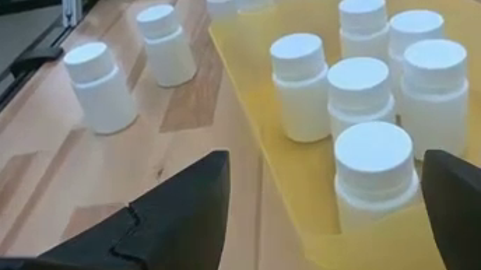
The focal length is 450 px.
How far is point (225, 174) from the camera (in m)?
0.097
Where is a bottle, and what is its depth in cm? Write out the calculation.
Position in the image: (432, 109)
Edge pixels: (401, 99), (467, 99)
Span in the image = 467 − 401 = 66 px
Actual span ≈ 3.8 cm
Depth = focal length × actual span ÷ span in the image = 450 × 3.8 ÷ 66 = 25.9 cm
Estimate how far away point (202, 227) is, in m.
0.081
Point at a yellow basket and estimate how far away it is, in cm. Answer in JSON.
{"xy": [374, 262], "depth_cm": 19.6}
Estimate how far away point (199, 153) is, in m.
0.345
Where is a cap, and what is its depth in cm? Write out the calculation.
Position in the image: (297, 51)
Edge pixels: (271, 61), (324, 52)
Span in the image = √((324 − 271)² + (61 − 52)²) = 54 px
Actual span ≈ 3.5 cm
Depth = focal length × actual span ÷ span in the image = 450 × 3.5 ÷ 54 = 29.2 cm
